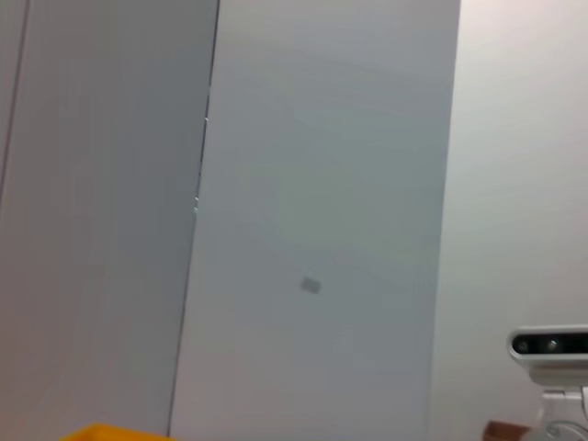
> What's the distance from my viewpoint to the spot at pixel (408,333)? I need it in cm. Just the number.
89.4
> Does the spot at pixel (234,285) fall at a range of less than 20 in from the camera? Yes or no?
No.
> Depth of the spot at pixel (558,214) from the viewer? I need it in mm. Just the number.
2574
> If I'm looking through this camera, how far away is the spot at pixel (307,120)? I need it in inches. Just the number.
36.0
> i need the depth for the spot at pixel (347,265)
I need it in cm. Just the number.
90.0
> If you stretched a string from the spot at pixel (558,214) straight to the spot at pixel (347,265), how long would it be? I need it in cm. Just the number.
202.5
